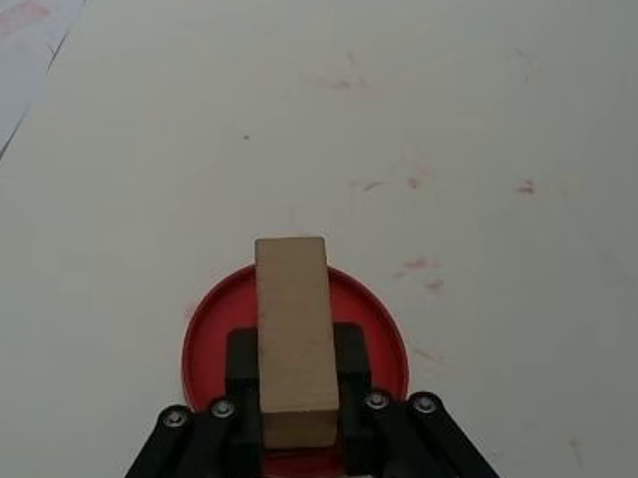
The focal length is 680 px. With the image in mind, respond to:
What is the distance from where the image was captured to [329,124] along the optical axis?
0.826 ft

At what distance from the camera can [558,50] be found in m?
0.295

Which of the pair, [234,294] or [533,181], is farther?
[533,181]

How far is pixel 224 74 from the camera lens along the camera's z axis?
0.257m

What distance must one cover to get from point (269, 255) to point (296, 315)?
0.018 m

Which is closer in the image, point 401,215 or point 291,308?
point 291,308

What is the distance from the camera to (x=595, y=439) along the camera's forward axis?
8.04 inches

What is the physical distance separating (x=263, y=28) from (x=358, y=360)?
166 millimetres

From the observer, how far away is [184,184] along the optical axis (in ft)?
0.745

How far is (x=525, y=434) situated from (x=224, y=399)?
0.096 meters

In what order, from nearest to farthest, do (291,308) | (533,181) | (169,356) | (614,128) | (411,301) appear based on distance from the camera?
1. (291,308)
2. (169,356)
3. (411,301)
4. (533,181)
5. (614,128)

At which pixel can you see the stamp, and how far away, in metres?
[294,293], 0.166 metres

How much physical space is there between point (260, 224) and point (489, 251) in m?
0.078

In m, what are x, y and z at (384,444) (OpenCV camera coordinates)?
(0.013, 0.042, 0.144)

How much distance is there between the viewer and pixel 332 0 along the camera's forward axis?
29.1 centimetres

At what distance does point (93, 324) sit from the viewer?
0.196 m

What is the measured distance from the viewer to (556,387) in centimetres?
21.1

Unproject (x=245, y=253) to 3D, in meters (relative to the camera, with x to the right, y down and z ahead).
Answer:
(-0.024, 0.004, 0.217)
